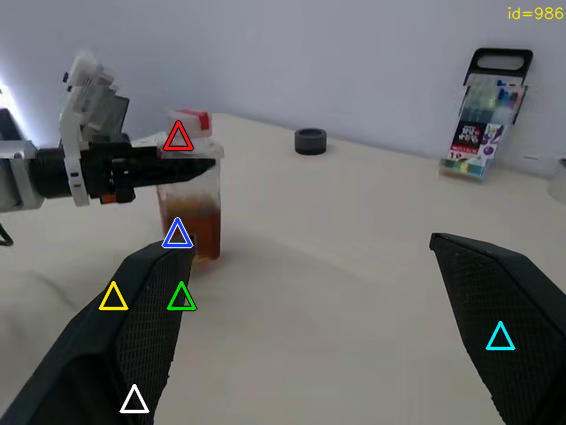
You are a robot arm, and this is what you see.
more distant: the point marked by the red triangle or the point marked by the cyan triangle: point marked by the red triangle
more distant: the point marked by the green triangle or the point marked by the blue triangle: point marked by the blue triangle
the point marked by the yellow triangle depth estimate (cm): 6.6
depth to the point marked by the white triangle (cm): 6.3
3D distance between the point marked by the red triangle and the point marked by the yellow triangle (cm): 24.7
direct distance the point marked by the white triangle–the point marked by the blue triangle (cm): 28.7
